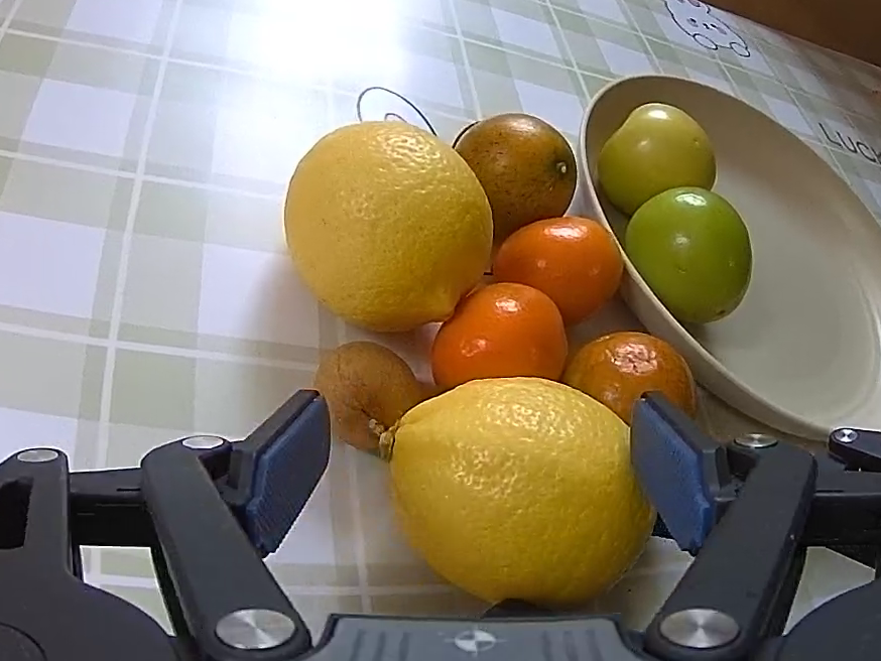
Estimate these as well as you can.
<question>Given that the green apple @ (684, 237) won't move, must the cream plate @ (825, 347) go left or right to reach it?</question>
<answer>left</answer>
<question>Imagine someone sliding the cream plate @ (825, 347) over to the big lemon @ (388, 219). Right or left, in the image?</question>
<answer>left</answer>
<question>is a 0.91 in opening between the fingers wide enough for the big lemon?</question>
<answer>No</answer>
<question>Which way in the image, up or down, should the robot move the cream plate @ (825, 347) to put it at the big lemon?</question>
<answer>up</answer>
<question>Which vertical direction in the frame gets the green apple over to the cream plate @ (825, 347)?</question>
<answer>down</answer>
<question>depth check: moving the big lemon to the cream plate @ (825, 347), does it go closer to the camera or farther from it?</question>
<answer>farther</answer>
